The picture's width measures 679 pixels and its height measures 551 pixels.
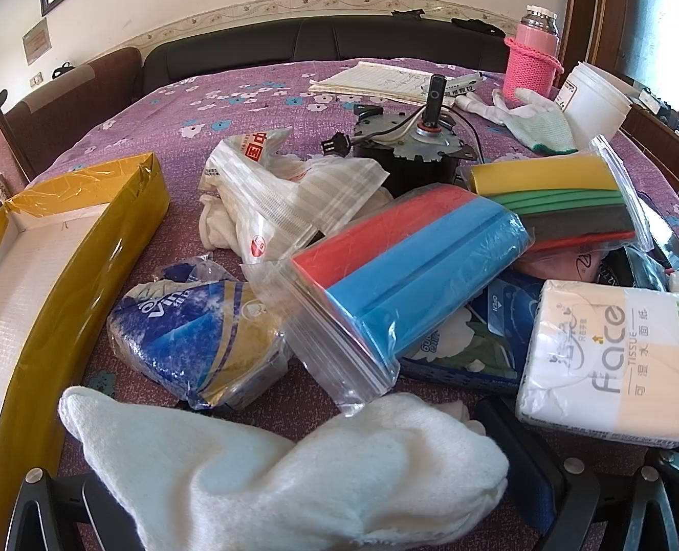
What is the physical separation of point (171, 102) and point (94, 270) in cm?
45.3

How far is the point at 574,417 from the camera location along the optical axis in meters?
0.062

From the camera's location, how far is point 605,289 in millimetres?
77

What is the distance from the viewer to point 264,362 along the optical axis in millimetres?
88

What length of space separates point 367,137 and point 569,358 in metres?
0.125

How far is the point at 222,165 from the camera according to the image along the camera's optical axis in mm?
146

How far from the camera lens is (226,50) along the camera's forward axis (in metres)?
1.128

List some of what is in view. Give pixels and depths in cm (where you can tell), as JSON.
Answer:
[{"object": "long yellow cardboard box", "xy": [37, 290]}, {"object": "fluffy white terry sock", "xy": [282, 483], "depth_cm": 5.2}]

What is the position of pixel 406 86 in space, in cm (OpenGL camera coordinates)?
(9.1, 26.7, -37.6)

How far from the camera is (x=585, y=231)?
111 mm

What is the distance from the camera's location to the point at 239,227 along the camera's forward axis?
0.140 metres

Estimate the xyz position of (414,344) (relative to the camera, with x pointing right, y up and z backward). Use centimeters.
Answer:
(2.2, -2.0, -8.7)

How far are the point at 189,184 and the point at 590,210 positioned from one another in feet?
0.844

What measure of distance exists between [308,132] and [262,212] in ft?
0.577

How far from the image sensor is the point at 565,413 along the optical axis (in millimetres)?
63

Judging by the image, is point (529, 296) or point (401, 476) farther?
point (529, 296)

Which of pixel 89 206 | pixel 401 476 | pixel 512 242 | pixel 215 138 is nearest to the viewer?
pixel 401 476

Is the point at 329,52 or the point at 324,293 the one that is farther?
the point at 329,52
